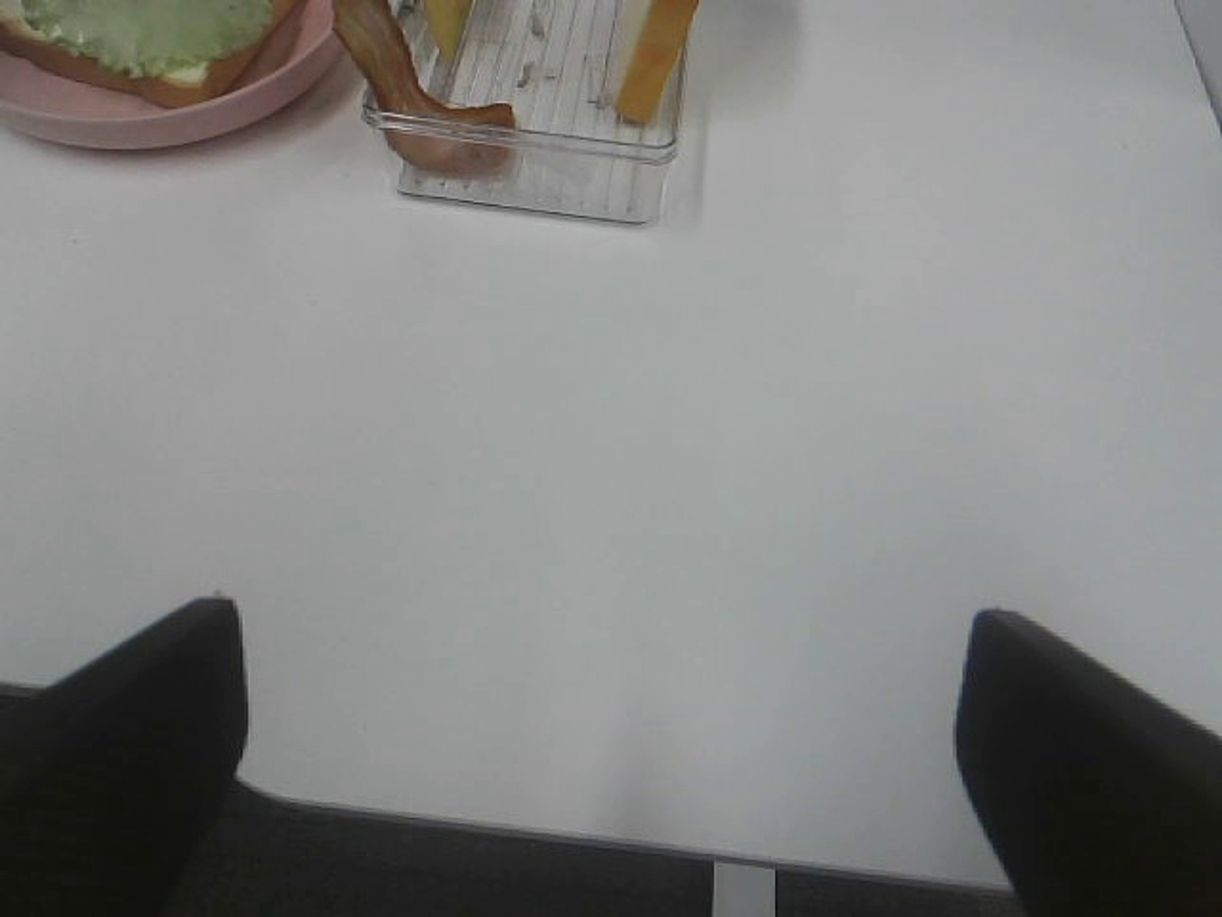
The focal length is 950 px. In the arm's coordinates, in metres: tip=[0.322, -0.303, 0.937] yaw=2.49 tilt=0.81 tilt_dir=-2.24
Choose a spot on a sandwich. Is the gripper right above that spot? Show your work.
Sandwich: at (172, 52)
Where the gripper would land: (584, 797)
Offset right in the picture ≈ -0.185 m
Offset up in the picture ≈ 0.310 m
Picture right, in the arm's axes = (cos(yaw), sin(yaw)) = (cos(2.49), sin(2.49)) = (-0.795, 0.606)
Picture up, in the arm's axes = (-sin(yaw), cos(yaw)) = (-0.606, -0.795)
Move = offset right * picture right + offset up * picture up = -0.185 * (-0.795, 0.606) + 0.310 * (-0.606, -0.795) = (-0.041, -0.359) m
New position = tip + move = (0.322, -0.303) + (-0.041, -0.359) = (0.281, -0.662) m
Length of the move = sqrt((-0.041)^2 + (-0.359)^2) = 0.361 m
Lined up (within 0.02 m)? 0.361 >= 0.02, so no
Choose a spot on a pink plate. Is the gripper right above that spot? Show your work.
Pink plate: at (48, 106)
Where the gripper would land: (584, 797)
Offset right in the picture ≈ -0.244 m
Offset up in the picture ≈ 0.295 m
Picture right, in the arm's axes = (cos(yaw), sin(yaw)) = (cos(2.49), sin(2.49)) = (-0.795, 0.606)
Picture up, in the arm's axes = (-sin(yaw), cos(yaw)) = (-0.606, -0.795)
Move = offset right * picture right + offset up * picture up = -0.244 * (-0.795, 0.606) + 0.295 * (-0.606, -0.795) = (0.015, -0.382) m
New position = tip + move = (0.322, -0.303) + (0.015, -0.382) = (0.337, -0.685) m
Length of the move = sqrt(0.015^2 + (-0.382)^2) = 0.382 m
Lined up (within 0.02 m)? 0.382 >= 0.02, so no
